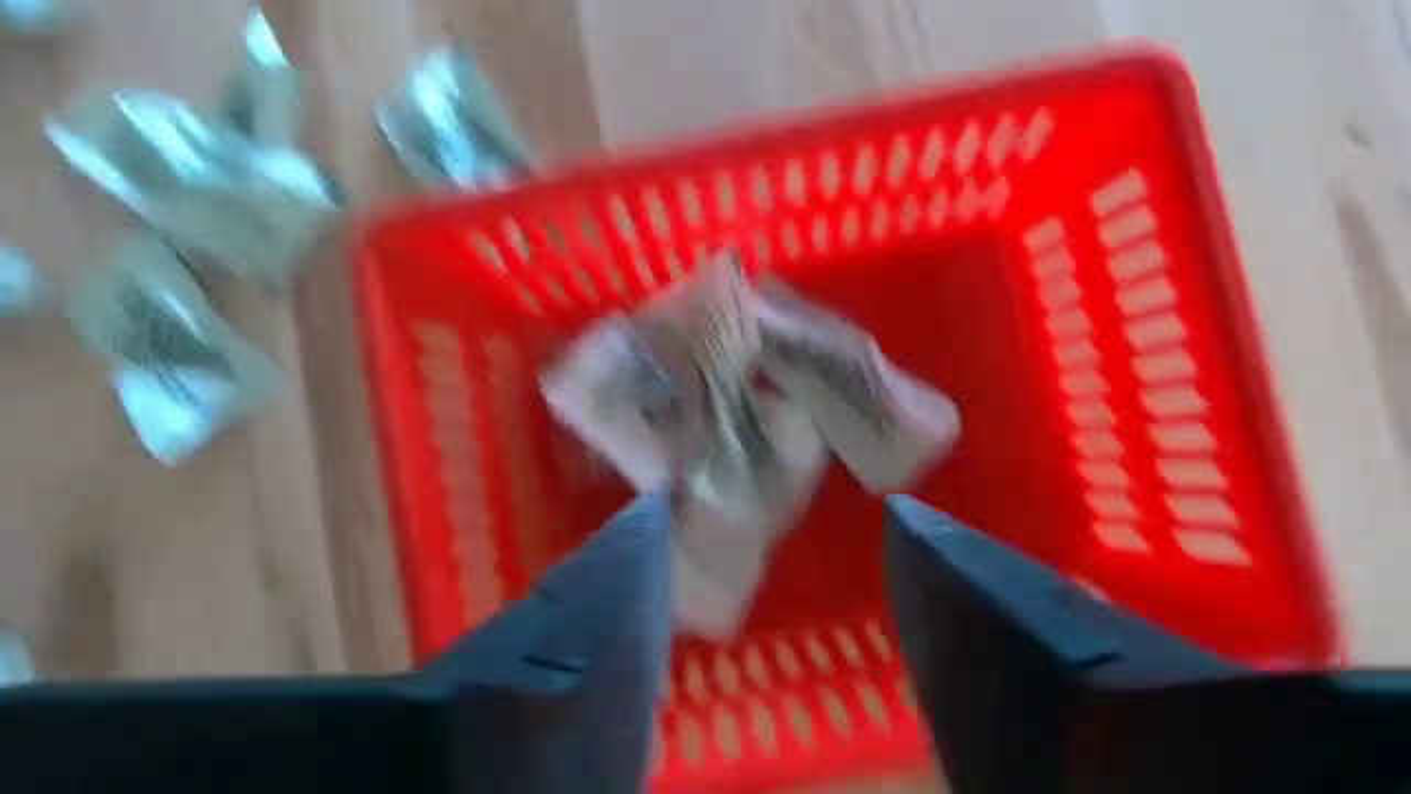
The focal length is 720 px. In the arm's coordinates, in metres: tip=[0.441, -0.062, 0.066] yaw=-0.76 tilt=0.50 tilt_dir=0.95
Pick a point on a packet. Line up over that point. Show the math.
Packet: at (192, 376)
Where the gripper would land: (776, 514)
Offset right in the picture ≈ -0.147 m
Offset up in the picture ≈ 0.033 m
Picture right, in the arm's axes = (cos(yaw), sin(yaw)) = (cos(-0.76), sin(-0.76)) = (0.725, -0.689)
Picture up, in the arm's axes = (-sin(yaw), cos(yaw)) = (0.689, 0.725)
Move = offset right * picture right + offset up * picture up = -0.147 * (0.725, -0.689) + 0.033 * (0.689, 0.725) = (-0.084, 0.125) m
Target = tip + move = (0.441, -0.062) + (-0.084, 0.125) = (0.357, 0.063) m
Length of the move = sqrt((-0.084)^2 + 0.125^2) = 0.151 m
Lined up already (within 0.02 m)? 0.151 >= 0.02, so no
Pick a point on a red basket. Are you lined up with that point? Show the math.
Red basket: at (993, 212)
Where the gripper would land: (776, 514)
Offset right in the picture ≈ 0.051 m
Offset up in the picture ≈ 0.070 m
Picture right, in the arm's axes = (cos(yaw), sin(yaw)) = (cos(-0.76), sin(-0.76)) = (0.725, -0.689)
Picture up, in the arm's axes = (-sin(yaw), cos(yaw)) = (0.689, 0.725)
Move = offset right * picture right + offset up * picture up = 0.051 * (0.725, -0.689) + 0.070 * (0.689, 0.725) = (0.085, 0.016) m
Target = tip + move = (0.441, -0.062) + (0.085, 0.016) = (0.526, -0.046) m
Length of the move = sqrt(0.085^2 + 0.016^2) = 0.086 m
Lined up (within 0.02 m)? 0.086 >= 0.02, so no
